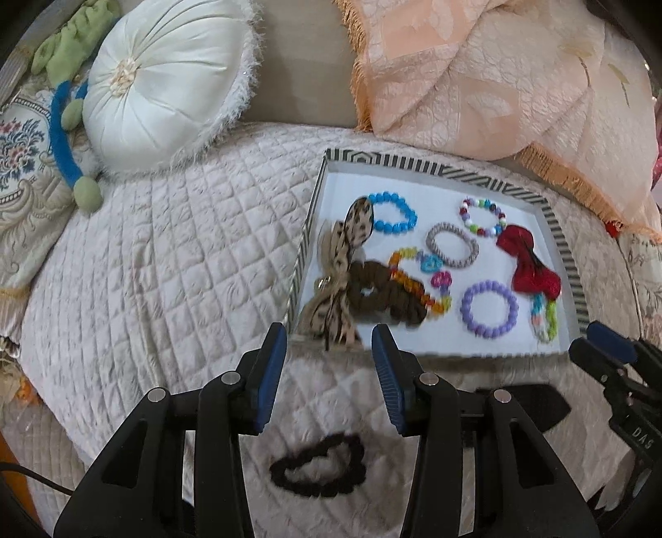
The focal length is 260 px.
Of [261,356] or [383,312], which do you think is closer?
[261,356]

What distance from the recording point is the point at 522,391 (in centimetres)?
15.1

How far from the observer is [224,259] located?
25.0cm

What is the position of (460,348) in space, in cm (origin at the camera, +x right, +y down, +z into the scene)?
(11.8, 6.8, 19.9)

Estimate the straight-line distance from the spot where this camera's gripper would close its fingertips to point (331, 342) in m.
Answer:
0.029

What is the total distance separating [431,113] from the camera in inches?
12.61

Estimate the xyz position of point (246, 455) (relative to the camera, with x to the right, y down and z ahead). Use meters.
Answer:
(-0.063, 0.142, 0.153)

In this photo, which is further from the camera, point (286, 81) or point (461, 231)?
point (286, 81)

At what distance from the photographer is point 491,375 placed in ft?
0.609

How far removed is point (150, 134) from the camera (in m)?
0.264

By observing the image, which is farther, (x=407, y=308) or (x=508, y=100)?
(x=508, y=100)

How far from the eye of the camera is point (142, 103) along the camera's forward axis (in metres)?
0.237

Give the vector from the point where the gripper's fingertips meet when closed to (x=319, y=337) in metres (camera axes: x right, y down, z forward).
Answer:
(-0.006, 0.011, 0.043)

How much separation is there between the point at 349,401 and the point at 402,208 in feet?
0.676

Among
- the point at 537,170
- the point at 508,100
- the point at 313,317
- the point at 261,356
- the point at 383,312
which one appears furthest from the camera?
the point at 537,170

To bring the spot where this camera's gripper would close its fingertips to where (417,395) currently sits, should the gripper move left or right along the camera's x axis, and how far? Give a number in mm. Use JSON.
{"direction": "right", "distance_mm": 29}

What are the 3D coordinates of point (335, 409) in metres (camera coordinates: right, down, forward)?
(0.006, 0.106, 0.177)

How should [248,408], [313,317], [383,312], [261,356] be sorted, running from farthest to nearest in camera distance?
1. [383,312]
2. [313,317]
3. [261,356]
4. [248,408]

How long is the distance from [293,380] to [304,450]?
0.191 ft

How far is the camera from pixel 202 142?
12.14 inches

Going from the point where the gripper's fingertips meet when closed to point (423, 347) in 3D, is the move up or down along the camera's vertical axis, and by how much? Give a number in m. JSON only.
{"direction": "down", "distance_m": 0.029}

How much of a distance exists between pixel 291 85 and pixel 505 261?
0.435m

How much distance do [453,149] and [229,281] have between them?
37.3 centimetres

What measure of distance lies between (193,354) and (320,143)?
33.2cm

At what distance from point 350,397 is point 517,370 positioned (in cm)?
16.7

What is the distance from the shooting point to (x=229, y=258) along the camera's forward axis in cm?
25.1

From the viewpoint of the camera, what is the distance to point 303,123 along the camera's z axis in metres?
0.424
